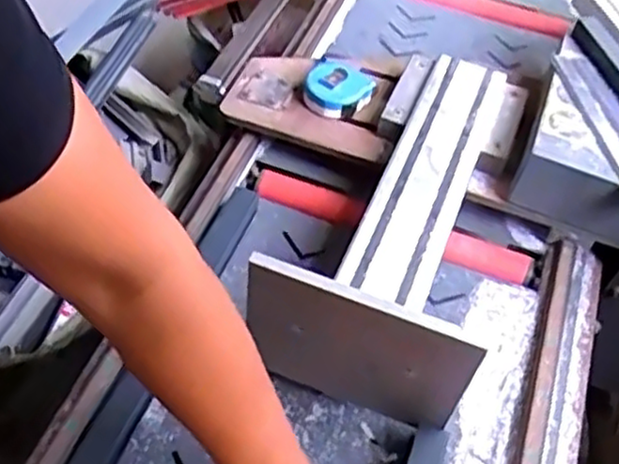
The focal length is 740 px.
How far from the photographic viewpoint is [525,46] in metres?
1.055

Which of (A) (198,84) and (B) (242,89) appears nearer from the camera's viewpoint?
(B) (242,89)

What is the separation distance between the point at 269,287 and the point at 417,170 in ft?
0.850

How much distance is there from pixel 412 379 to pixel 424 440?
7.3 cm

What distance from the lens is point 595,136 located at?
0.751 meters

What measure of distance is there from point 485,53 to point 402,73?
21.3 cm

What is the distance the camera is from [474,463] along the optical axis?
0.634 m

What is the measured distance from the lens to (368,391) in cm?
61.6

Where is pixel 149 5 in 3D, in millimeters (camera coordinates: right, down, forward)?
(-232, -330, 1064)

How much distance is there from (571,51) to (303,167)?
1.123 ft

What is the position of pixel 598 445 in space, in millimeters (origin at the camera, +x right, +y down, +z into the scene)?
(405, 300, 1044)

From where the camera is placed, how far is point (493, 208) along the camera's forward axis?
0.794m

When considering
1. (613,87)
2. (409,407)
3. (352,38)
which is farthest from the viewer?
(352,38)

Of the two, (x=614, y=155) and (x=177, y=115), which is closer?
(x=614, y=155)

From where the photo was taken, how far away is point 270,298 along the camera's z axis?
0.568 m

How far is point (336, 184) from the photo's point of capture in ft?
2.731

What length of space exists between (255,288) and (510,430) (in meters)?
0.267

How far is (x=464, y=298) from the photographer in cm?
74.8

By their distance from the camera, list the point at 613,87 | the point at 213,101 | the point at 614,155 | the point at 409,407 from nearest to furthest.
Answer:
the point at 409,407
the point at 614,155
the point at 613,87
the point at 213,101

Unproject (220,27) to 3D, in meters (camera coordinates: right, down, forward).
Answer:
(-0.225, -0.515, 1.849)

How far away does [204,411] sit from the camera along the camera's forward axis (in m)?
0.429

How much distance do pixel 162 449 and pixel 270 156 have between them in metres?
0.370

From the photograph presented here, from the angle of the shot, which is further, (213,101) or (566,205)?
(213,101)
